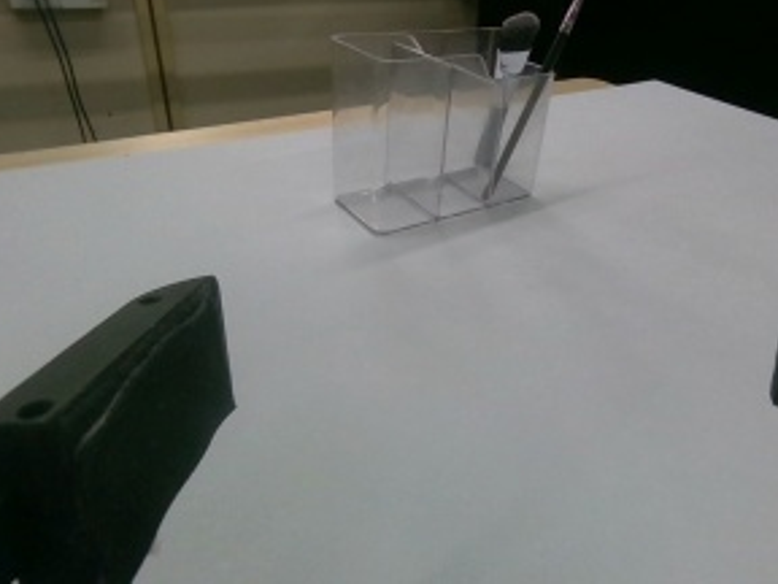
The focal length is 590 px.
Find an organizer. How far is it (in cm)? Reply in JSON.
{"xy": [425, 109], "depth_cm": 31.5}
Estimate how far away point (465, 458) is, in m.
0.211
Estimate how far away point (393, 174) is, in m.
0.325
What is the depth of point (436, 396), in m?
0.235
